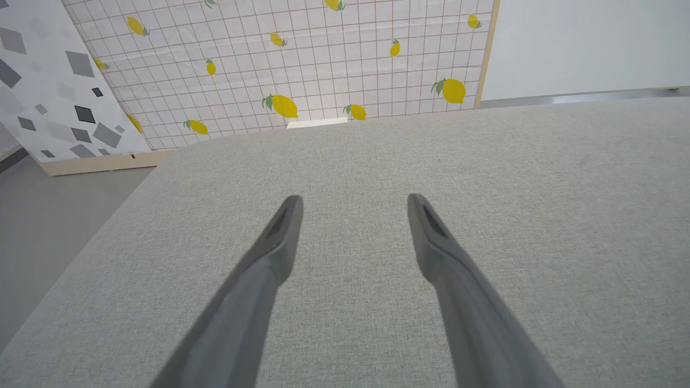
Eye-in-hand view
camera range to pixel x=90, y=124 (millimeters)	962
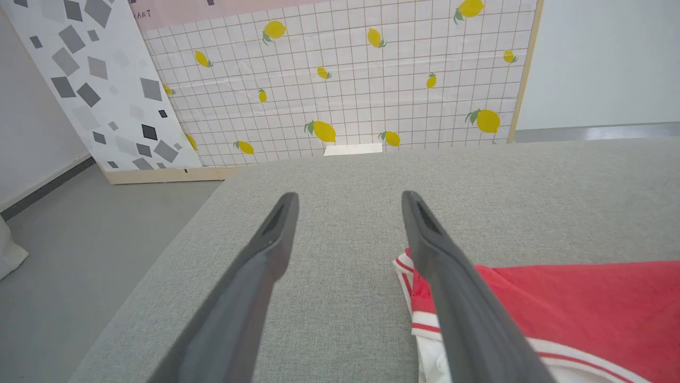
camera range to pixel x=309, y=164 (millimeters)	480
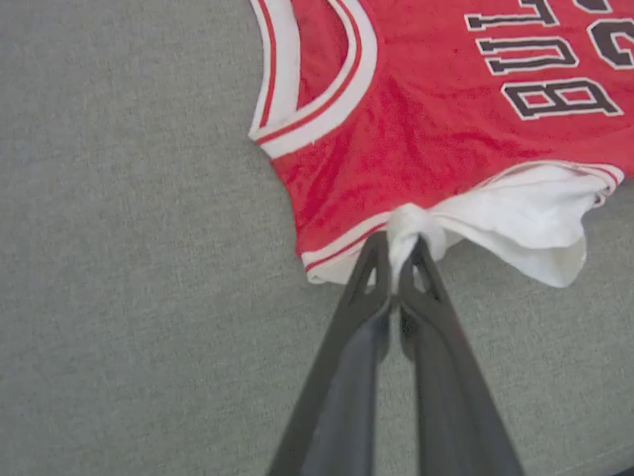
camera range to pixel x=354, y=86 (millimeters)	223
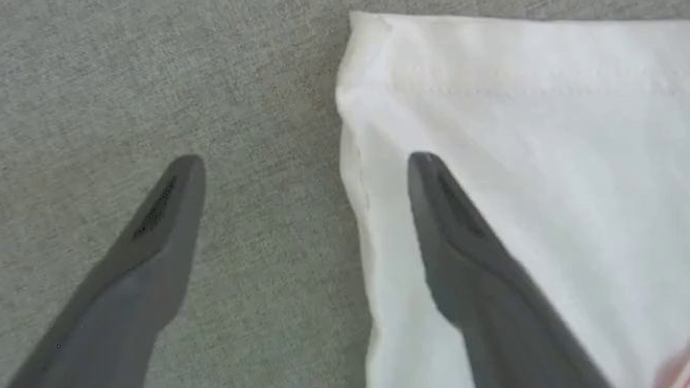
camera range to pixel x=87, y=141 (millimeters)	134
